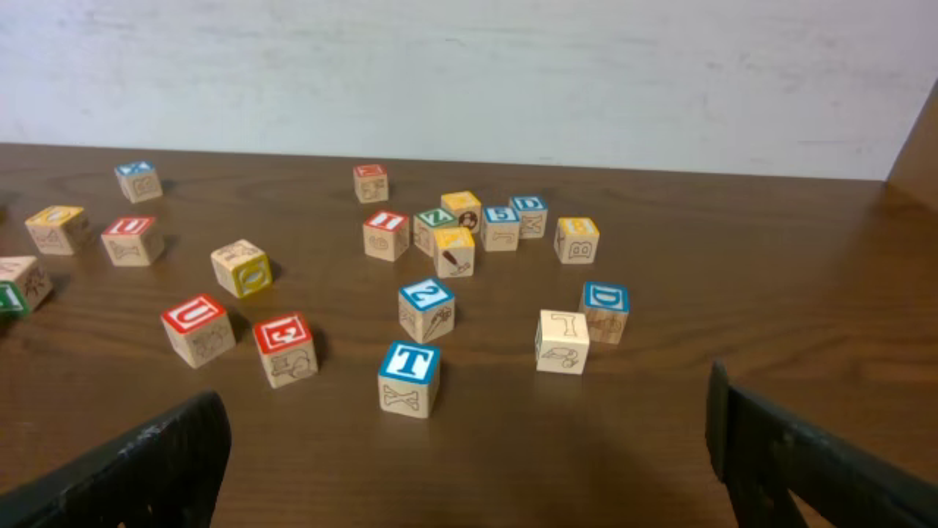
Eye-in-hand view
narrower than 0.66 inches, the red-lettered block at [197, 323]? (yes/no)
No.
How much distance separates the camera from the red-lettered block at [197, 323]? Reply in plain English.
The red-lettered block at [197, 323] has a depth from the camera of 11.7 inches.
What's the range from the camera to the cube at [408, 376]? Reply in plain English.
From the viewpoint of this photo, the cube at [408, 376] is 10.6 inches away.
